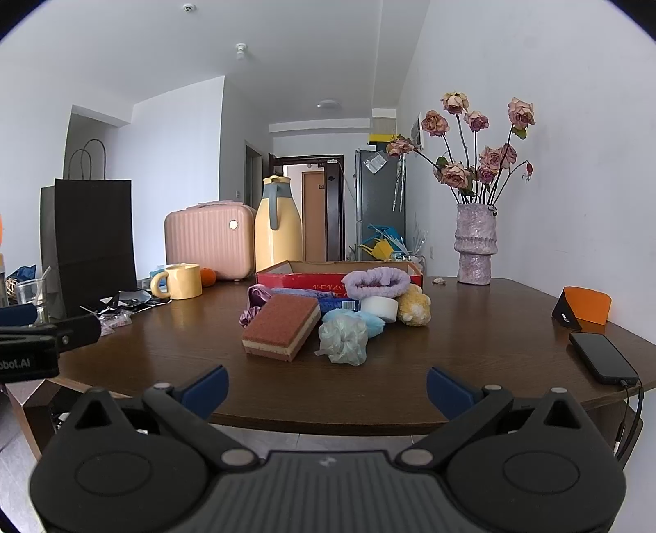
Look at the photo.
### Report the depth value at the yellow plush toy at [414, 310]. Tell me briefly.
Close to 463mm.

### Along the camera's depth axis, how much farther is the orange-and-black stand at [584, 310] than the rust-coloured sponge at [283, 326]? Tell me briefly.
Roughly 75mm.

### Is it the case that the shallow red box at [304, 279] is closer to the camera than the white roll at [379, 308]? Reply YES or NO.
NO

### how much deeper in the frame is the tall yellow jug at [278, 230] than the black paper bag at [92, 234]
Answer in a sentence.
The tall yellow jug at [278, 230] is farther by 257mm.

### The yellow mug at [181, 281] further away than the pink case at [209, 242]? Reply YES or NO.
NO

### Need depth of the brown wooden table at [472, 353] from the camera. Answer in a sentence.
The brown wooden table at [472, 353] sits about 368mm away.

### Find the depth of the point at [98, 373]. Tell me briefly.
Around 297mm.

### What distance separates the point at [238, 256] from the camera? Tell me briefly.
Around 884mm.

